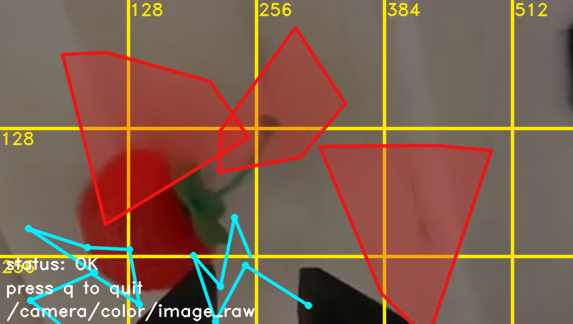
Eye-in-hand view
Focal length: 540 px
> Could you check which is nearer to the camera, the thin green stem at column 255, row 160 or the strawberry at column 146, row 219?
the strawberry
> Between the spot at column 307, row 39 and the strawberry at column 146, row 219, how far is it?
roughly 2.8 inches
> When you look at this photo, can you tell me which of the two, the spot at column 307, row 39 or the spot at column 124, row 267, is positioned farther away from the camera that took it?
the spot at column 307, row 39
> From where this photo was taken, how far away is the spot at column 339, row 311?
roughly 3.3 inches
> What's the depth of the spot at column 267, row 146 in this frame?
roughly 6.8 inches
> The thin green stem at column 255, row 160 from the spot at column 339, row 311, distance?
roughly 3.7 inches
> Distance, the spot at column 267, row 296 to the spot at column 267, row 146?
roughly 2.0 inches
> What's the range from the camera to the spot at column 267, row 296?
roughly 7.2 inches
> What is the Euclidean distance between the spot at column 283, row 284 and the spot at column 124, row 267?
roughly 2.4 inches
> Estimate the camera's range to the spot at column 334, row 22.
roughly 6.6 inches
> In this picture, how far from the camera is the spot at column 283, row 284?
roughly 7.2 inches
